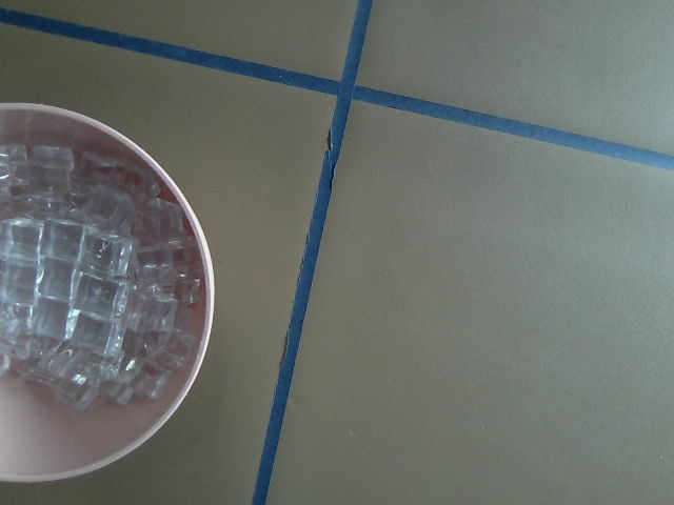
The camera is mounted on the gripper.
**What distance separates point (x=45, y=303) from the camera (inches)?**
11.7 in.

**What's the range from the camera to point (x=405, y=142) (inches)?**
13.9 in.

**dist point (x=502, y=419) to point (x=405, y=142) (inches)?**
8.6 in.

**Estimate the distance between the camera and point (x=502, y=419). I need it in inches.**
14.4 in.

**Guess how far point (x=375, y=408) is from the lens. I need it in inches.**
14.3 in.

